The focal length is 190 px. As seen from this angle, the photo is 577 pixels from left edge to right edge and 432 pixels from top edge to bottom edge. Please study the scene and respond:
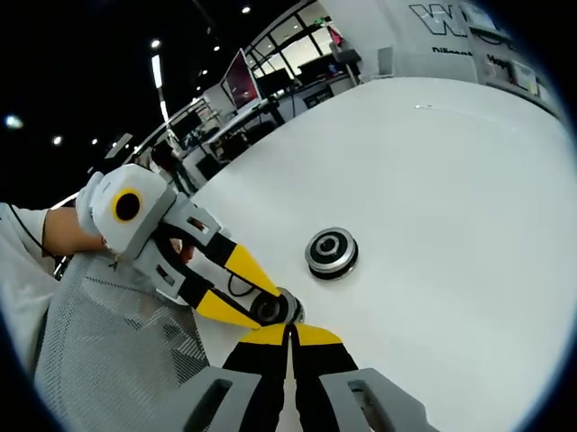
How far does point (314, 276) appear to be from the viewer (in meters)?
0.159

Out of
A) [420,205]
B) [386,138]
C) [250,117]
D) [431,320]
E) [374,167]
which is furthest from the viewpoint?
[250,117]

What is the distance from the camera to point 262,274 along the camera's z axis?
0.134 m

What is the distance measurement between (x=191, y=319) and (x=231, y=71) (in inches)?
35.78

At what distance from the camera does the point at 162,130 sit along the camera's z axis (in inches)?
150.46

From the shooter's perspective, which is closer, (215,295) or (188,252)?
(215,295)

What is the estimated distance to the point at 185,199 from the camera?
6.10 inches

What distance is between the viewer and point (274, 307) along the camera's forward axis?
0.133 metres

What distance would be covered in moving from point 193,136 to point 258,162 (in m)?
3.700

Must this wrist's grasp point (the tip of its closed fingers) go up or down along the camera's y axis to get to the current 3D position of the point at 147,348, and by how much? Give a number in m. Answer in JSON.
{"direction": "down", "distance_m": 0.075}

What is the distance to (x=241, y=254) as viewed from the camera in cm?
13.7

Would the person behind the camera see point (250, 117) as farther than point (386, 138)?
Yes

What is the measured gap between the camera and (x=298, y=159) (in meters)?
0.334

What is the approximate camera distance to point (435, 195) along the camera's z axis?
0.148 metres

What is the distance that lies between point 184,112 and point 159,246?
5.638 m

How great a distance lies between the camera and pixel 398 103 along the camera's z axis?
0.355 meters

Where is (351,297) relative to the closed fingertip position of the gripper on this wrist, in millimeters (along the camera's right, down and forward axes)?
(41, -11, 5)

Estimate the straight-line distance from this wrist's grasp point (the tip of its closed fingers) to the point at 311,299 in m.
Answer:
0.024

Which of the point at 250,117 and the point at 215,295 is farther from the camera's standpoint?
the point at 250,117

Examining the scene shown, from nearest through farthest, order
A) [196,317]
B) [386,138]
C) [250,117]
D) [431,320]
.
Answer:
[431,320], [196,317], [386,138], [250,117]

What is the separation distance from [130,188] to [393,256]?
0.212 metres

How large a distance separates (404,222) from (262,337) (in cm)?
14.6

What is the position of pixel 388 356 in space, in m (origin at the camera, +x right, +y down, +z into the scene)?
(0.061, 0.080, 0.089)

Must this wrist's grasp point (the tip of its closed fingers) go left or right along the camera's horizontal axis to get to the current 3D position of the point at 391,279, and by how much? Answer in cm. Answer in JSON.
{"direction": "right", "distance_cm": 7.1}

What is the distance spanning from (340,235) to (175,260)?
14.4cm

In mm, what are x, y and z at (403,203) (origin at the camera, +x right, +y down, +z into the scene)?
(110, -26, 163)

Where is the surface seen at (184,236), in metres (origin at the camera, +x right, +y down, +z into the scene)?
(-0.093, 0.005, 0.149)
